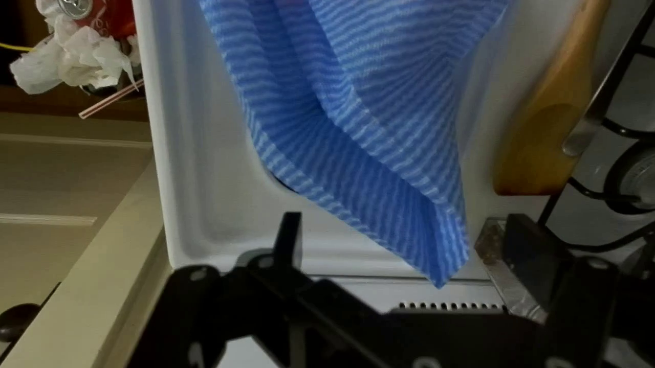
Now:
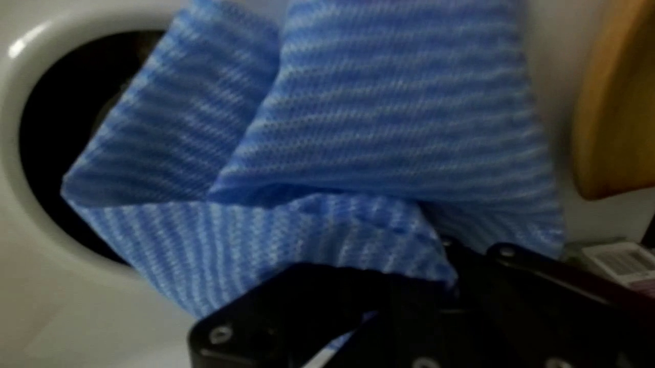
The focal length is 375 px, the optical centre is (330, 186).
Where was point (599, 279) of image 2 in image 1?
on the gripper
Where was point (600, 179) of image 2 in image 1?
[505, 187]
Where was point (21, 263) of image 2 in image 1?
[245, 179]
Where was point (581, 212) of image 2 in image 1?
[501, 203]
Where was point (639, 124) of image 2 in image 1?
[523, 166]
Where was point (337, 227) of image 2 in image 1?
moved
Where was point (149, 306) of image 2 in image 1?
[288, 210]
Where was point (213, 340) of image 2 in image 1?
on the gripper
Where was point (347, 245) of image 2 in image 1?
moved
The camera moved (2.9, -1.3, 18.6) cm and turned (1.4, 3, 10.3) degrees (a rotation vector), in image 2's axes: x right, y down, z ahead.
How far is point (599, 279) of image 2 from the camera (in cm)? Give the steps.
In image 1: it moves with the camera, so can't triangulate
Depth ≈ 10.7 cm
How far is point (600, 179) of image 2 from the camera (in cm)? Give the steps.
In image 1: (505, 187)
Lens distortion: small
Corrected for the turn = (505, 187) rotated by (-1.4, -3, -10.3) degrees = (480, 167)
Disparity in x = 480 − 600 = -120 px
Pixels from centre = 480 − 330 = 150 px
Depth = (focal length × move right − pixels from centre × move ahead) / disparity = (375 × 2.9 − 150 × 18.6) / (-120) = (1087.5 − 2790) / (-120) = -1702.5 / (-120) = 14.2 cm
